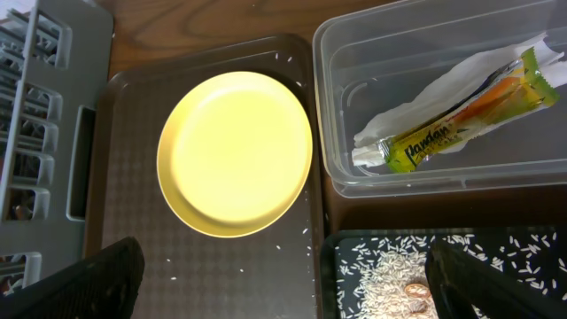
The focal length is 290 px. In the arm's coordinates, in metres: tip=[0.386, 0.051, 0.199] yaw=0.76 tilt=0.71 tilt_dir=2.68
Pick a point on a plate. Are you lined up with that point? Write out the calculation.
Plate: at (235, 149)
Going straight down, the gripper lands at: (339, 238)
Offset right in the image ~ -0.115 m
Offset up in the image ~ 0.098 m
Image right, in the arm's axes = (cos(yaw), sin(yaw)) = (cos(0.76), sin(0.76)) = (0.725, 0.689)
Image up, in the arm's axes = (-sin(yaw), cos(yaw)) = (-0.689, 0.725)
Move = offset right * image right + offset up * image up = -0.115 * (0.725, 0.689) + 0.098 * (-0.689, 0.725) = (-0.151, -0.008) m
New position = tip + move = (0.386, 0.051) + (-0.151, -0.008) = (0.235, 0.043) m
Length of the move = sqrt((-0.151)**2 + (-0.008)**2) = 0.151 m
Lined up (within 0.02 m)? 0.151 >= 0.02, so no
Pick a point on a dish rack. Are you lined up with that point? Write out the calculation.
Dish rack: at (56, 36)
Going straight down, the gripper lands at: (339, 238)
Offset right in the image ~ -0.339 m
Offset up in the image ~ 0.245 m
Image right, in the arm's axes = (cos(yaw), sin(yaw)) = (cos(0.76), sin(0.76)) = (0.725, 0.689)
Image up, in the arm's axes = (-sin(yaw), cos(yaw)) = (-0.689, 0.725)
Move = offset right * image right + offset up * image up = -0.339 * (0.725, 0.689) + 0.245 * (-0.689, 0.725) = (-0.415, -0.056) m
New position = tip + move = (0.386, 0.051) + (-0.415, -0.056) = (-0.029, -0.005) m
Length of the move = sqrt((-0.415)**2 + (-0.056)**2) = 0.419 m
Lined up (within 0.02 m)? 0.419 >= 0.02, so no
